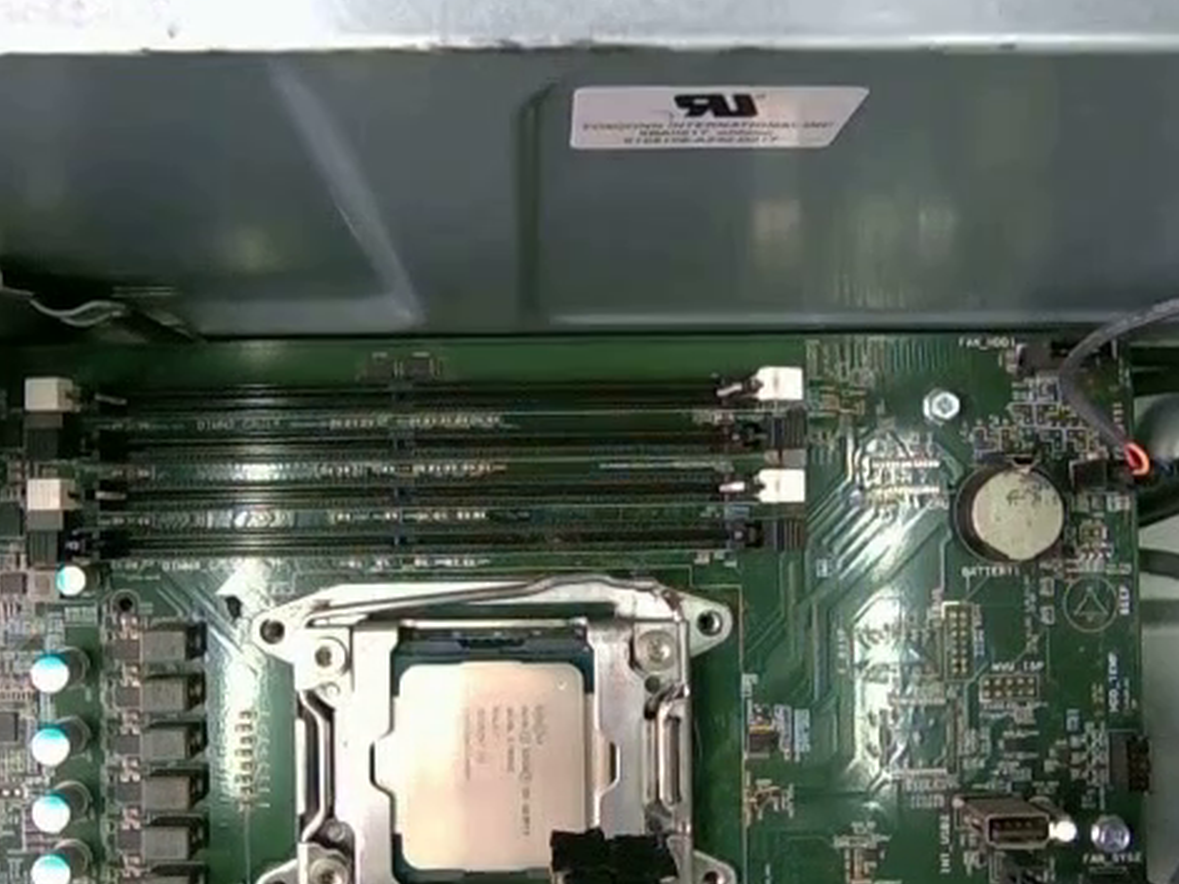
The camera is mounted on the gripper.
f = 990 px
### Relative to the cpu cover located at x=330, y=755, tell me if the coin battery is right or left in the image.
right

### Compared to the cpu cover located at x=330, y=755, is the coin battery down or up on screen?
up

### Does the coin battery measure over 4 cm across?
nope

